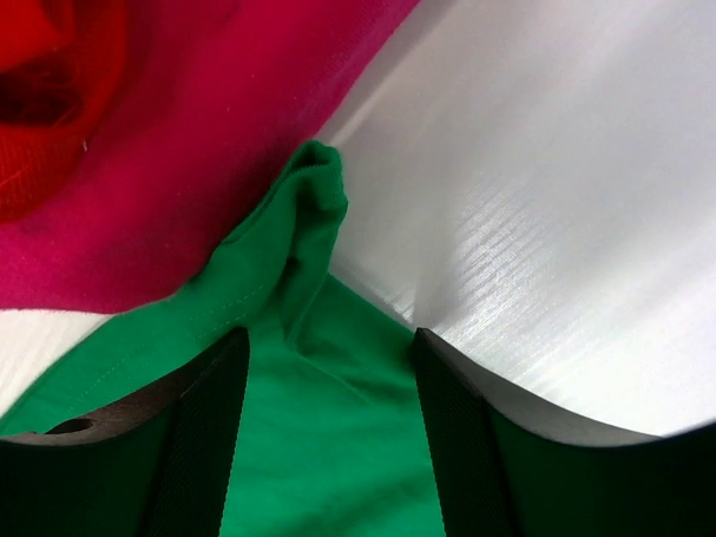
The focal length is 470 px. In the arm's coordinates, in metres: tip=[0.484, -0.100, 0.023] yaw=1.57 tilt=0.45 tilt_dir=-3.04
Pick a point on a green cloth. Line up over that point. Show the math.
Green cloth: pixel (332, 489)
Spot straight below the gripper: (329, 340)
Gap right in the picture ≈ 0.000 m
Gap up in the picture ≈ -0.072 m
Picture right, in the arm's axes = (cos(yaw), sin(yaw)) = (cos(1.57), sin(1.57)) = (0.001, 1.000)
Picture up, in the arm's axes = (-sin(yaw), cos(yaw)) = (-1.000, 0.001)
Move = gap right × picture right + gap up × picture up = 0.000 × (0.001, 1.000) + (-0.072) × (-1.000, 0.001) = (0.072, 0.000) m
New position = tip + move = (0.484, -0.100) + (0.072, 0.000) = (0.556, -0.100) m
Distance to move = √(0.072² + 0.000²) = 0.072 m
Lined up to begin with (within 0.02 m)? 0.072 ≥ 0.02, so no
